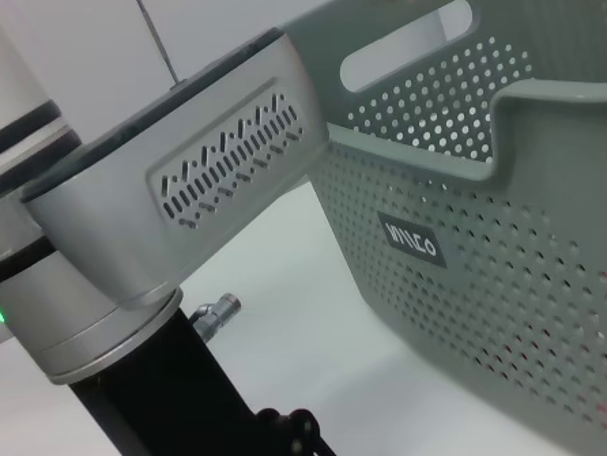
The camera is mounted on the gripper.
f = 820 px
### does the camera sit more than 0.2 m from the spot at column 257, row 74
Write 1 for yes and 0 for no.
1

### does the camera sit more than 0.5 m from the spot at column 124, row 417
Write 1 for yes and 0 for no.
0

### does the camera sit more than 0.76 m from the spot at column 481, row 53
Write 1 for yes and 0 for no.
0

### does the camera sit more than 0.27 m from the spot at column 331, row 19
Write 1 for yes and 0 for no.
1

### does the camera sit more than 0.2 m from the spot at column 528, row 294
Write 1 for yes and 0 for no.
1

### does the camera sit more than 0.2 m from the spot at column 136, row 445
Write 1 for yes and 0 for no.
1

